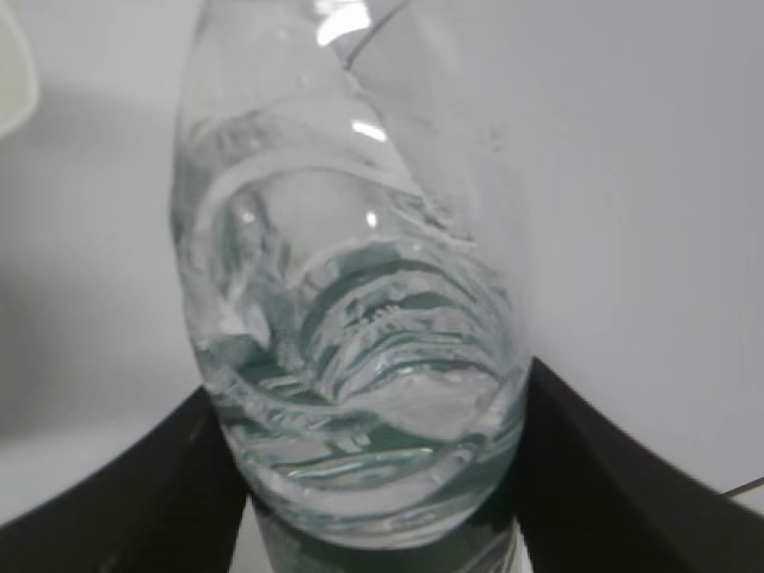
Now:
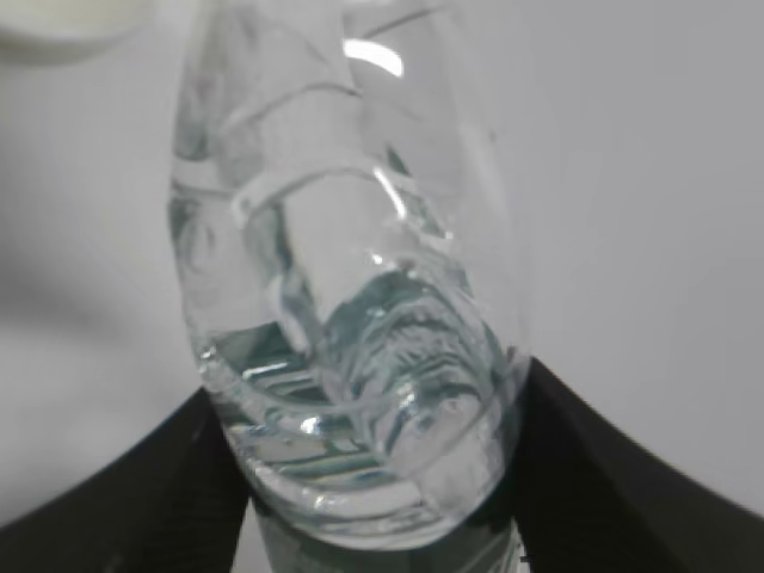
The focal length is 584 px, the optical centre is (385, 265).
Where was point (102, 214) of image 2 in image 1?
[173, 308]
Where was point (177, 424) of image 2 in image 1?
on the gripper
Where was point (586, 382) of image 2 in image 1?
[710, 290]
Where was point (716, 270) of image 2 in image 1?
out of view
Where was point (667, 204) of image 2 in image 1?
[722, 75]
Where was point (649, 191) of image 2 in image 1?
[698, 70]
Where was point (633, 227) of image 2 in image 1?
[695, 113]
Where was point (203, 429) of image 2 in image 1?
on the gripper
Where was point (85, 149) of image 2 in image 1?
[139, 258]
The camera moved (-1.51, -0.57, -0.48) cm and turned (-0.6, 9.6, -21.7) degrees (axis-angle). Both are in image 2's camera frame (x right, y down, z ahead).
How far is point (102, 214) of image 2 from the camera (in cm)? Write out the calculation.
Match in image 1: (173, 308)
Lens distortion: small
With the camera's turn undone = (173, 308) rotated by (0.6, -9.6, 21.7) degrees = (56, 198)
Shift in x = 56 - 102 = -46 px
Pixels from centre = 56 - 385 = -329 px
Depth = (focal length * move right - pixels from centre * move ahead) / shift = (584 * (-1.51) - (-329) * (-0.48)) / (-46) = (-881.84 - 157.92) / (-46) = -1039.76 / (-46) = 22.6 cm
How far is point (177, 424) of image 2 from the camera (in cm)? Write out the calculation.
Match in image 1: it moves with the camera, so can't triangulate
Depth by eye ~ 9.1 cm
